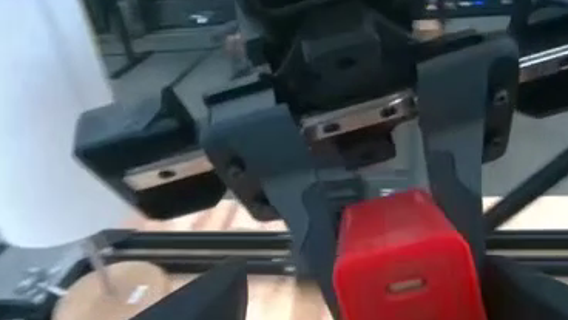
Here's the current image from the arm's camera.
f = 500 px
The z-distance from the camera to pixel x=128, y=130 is 16.5cm.
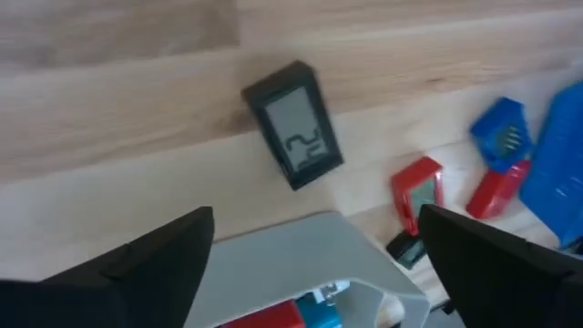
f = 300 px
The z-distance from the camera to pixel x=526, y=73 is 22.1cm.
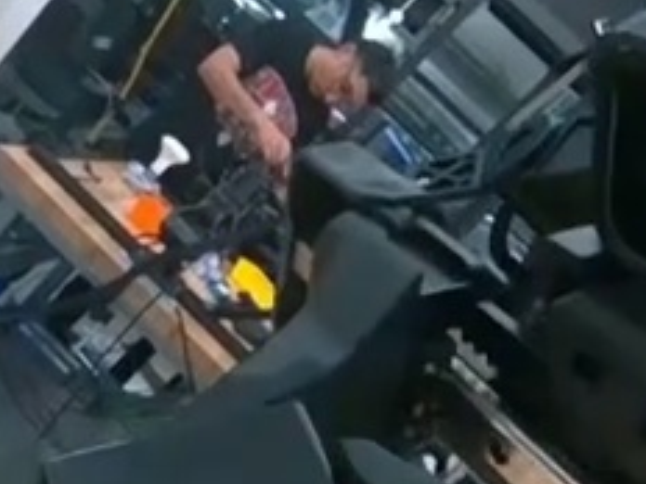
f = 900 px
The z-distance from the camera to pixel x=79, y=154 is 229.1cm.
